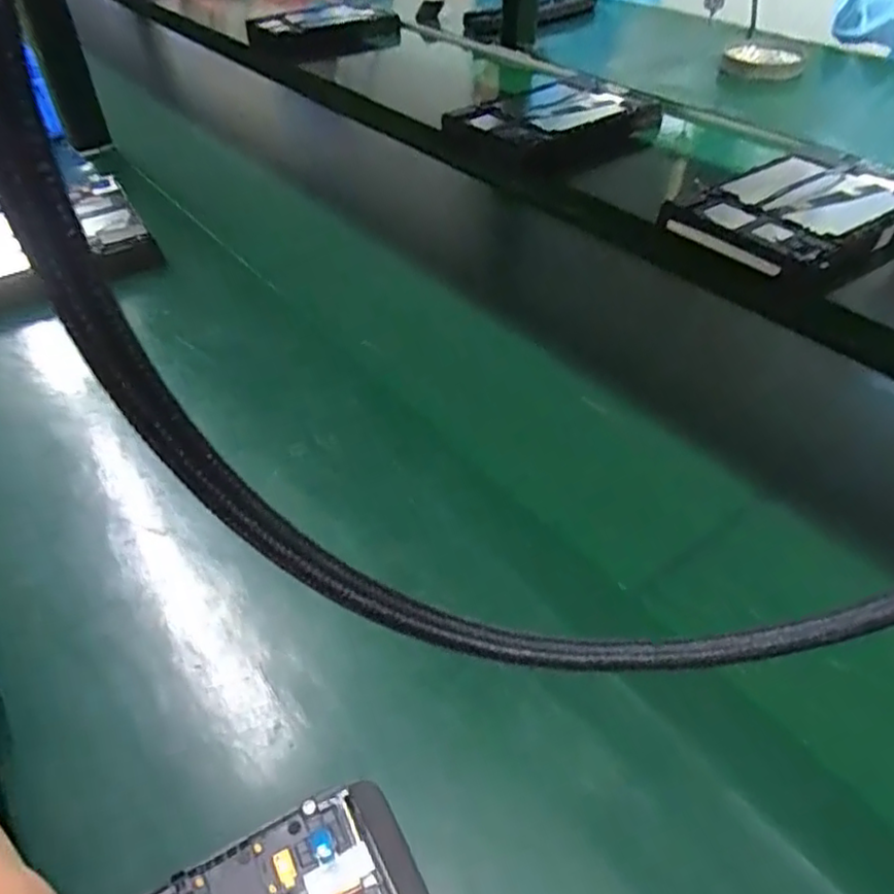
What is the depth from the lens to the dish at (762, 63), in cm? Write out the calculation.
Edges: (721, 56), (805, 66)
Real size parallel to the image plane ≈ 12.3 cm
Apparent size = √((805 − 721)² + (66 − 56)²) = 85 px
Focal length ≈ 660 px
Depth = focal length × real size ÷ apparent size = 660 × 12.3 ÷ 85 = 95.5 cm
